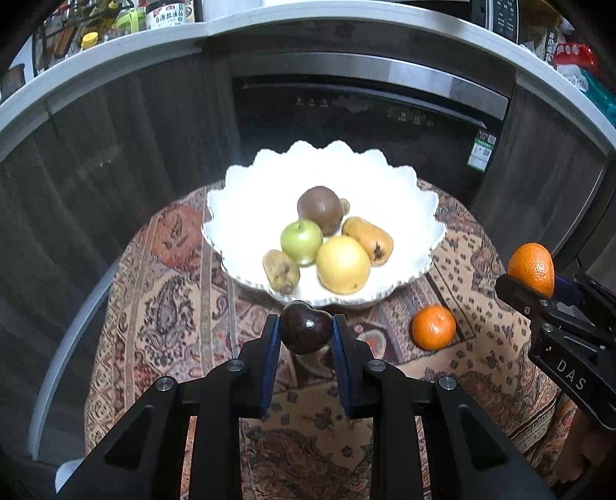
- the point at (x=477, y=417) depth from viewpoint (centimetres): 4.4
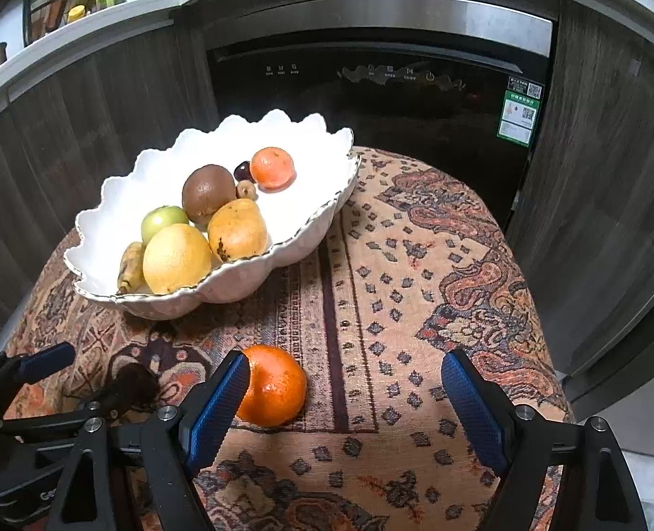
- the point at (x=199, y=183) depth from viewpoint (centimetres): 24.4
